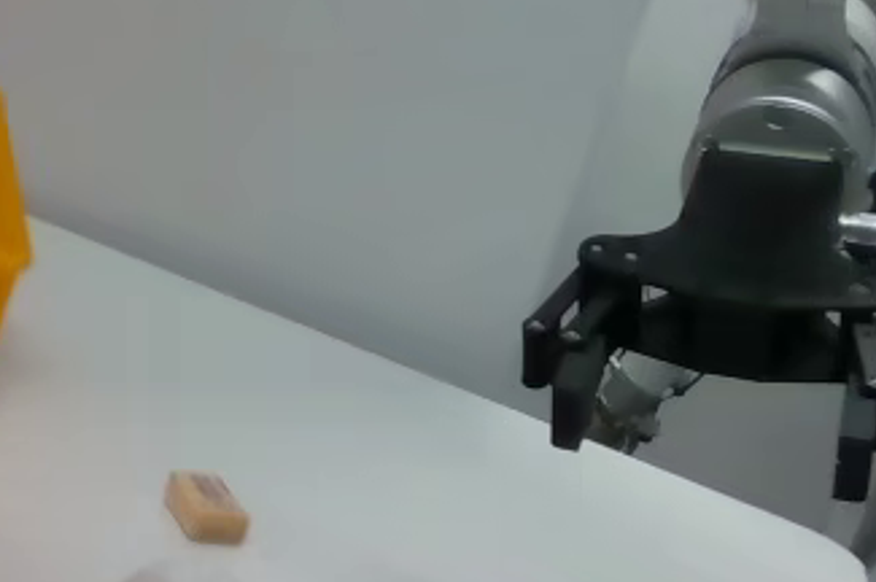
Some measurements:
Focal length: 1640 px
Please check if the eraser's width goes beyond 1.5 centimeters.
Yes.
